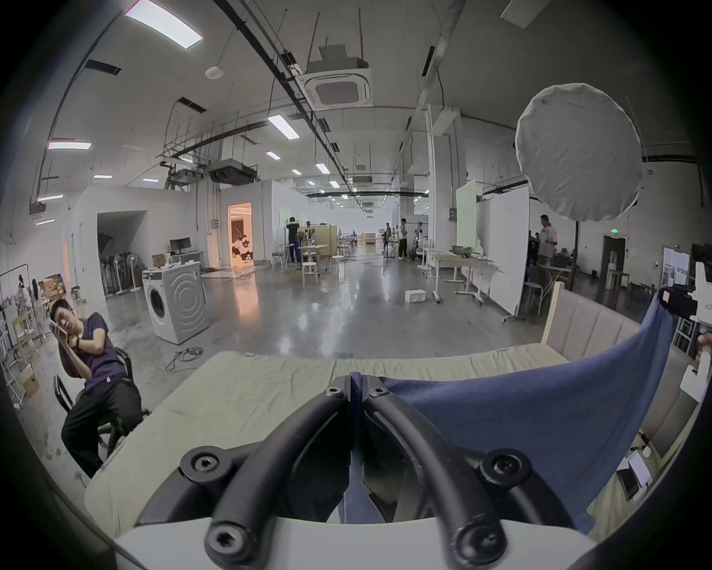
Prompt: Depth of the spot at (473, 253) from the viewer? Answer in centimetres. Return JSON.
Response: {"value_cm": 333.3}

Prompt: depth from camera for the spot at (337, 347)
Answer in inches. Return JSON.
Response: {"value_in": 80.3}

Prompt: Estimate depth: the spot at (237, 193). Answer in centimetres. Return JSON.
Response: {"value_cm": 622.4}

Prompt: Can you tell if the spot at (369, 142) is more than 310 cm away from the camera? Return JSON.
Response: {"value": true}

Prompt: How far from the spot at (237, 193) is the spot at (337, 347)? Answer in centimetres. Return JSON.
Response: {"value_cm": 694.0}

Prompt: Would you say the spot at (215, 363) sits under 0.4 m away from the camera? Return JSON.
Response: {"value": false}

